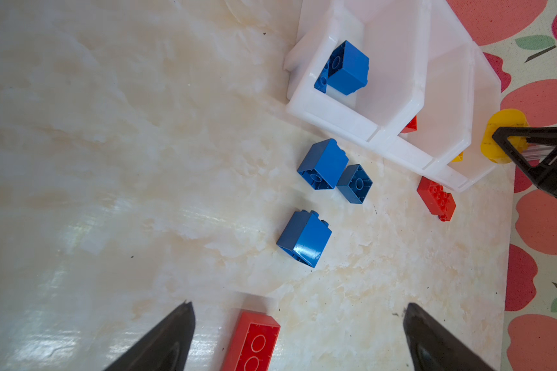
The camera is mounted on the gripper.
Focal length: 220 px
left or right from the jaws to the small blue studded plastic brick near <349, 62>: right
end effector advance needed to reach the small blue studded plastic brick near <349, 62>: 20.1 cm
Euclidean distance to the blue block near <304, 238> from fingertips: 10.3 cm
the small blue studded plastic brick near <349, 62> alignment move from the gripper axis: right by 5.3 cm, up by 9.8 cm
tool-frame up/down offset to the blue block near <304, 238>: down by 3.8 cm
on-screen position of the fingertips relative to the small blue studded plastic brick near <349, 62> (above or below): below
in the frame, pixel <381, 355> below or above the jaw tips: below
